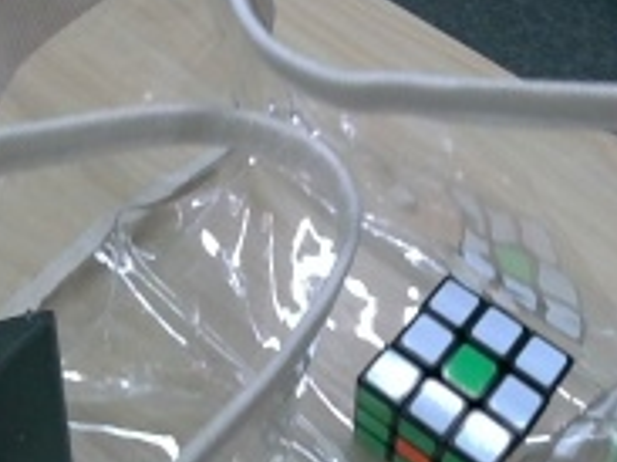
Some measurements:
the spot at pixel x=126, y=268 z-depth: 34 cm
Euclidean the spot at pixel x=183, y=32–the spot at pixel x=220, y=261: 15 cm
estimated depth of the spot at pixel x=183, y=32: 43 cm
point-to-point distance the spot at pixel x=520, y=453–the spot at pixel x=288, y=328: 11 cm
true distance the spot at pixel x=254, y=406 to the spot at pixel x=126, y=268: 9 cm
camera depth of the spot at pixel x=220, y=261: 34 cm
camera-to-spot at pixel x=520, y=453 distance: 29 cm
